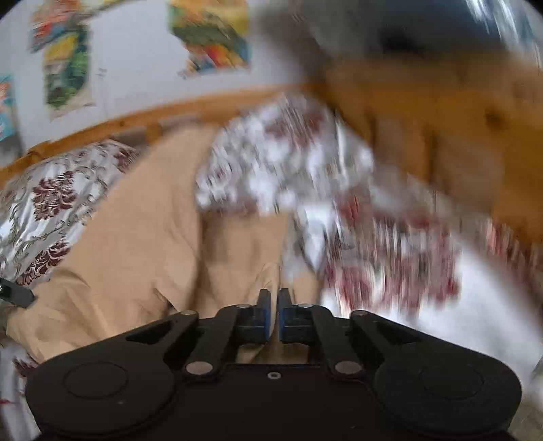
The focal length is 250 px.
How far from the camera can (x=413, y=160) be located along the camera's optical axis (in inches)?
13.64

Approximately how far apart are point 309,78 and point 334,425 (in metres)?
0.905

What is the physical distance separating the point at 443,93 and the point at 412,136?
0.348 ft

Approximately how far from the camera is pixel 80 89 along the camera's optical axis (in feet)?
2.032

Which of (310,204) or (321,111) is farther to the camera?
(321,111)

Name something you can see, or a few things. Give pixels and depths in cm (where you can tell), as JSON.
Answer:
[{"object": "tan garment", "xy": [135, 237], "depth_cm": 18.4}, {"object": "bedspread", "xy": [51, 204]}]

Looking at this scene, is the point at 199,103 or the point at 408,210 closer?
the point at 408,210

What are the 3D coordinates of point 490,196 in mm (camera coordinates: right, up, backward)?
(244, 42, -208)

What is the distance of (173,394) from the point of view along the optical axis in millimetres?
43

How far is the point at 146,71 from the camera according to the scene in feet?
2.154

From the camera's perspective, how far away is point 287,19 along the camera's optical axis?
619 mm

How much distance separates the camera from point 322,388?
0.160ft

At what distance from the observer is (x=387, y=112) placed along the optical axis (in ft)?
1.256

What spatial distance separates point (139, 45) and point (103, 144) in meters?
0.375

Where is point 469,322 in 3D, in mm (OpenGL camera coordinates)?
(114, -52, -109)

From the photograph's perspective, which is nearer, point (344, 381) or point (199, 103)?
point (344, 381)

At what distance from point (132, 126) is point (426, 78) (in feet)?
2.690

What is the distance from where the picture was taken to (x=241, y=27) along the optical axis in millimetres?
625
